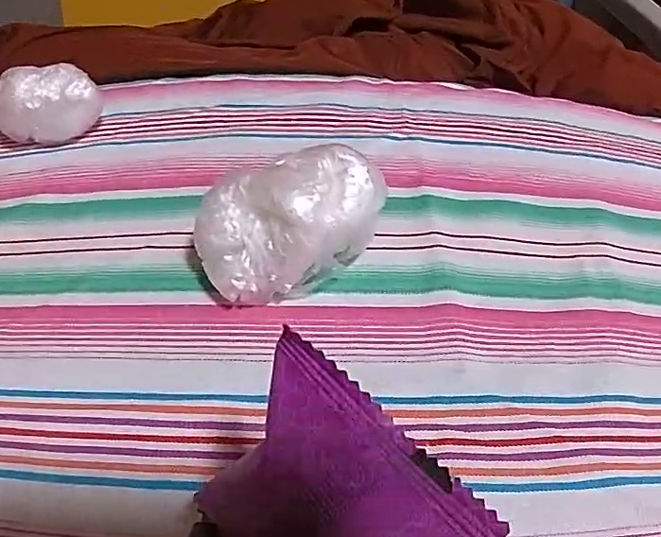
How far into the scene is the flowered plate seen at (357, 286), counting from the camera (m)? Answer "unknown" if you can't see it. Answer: unknown
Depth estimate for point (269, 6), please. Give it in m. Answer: 0.451 metres
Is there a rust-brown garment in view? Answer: yes
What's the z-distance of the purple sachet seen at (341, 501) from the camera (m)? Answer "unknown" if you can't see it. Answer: 0.095 metres
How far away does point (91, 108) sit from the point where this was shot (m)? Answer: 0.276 metres
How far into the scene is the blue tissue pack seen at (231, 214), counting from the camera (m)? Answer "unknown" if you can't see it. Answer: unknown
